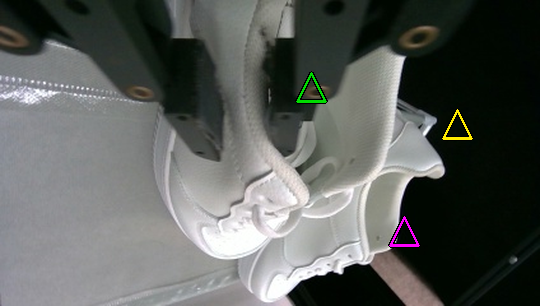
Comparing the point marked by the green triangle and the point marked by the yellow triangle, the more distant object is the point marked by the yellow triangle.
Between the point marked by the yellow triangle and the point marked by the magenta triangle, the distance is 20 in.
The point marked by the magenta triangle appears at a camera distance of 48 in.
